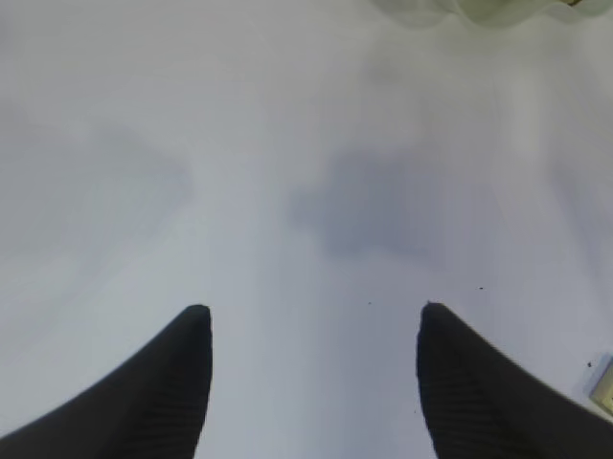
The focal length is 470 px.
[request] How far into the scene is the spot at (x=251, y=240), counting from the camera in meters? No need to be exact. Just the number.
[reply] 0.28
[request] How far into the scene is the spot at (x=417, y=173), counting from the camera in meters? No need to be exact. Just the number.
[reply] 0.30
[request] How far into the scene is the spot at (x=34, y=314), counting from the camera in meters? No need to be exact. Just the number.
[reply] 0.26
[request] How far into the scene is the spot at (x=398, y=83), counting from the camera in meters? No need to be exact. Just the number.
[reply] 0.31
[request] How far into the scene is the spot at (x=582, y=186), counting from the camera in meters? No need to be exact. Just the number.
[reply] 0.31
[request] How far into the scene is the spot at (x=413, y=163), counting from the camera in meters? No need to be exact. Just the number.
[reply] 0.30
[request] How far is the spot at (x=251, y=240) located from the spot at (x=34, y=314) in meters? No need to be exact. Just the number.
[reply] 0.12
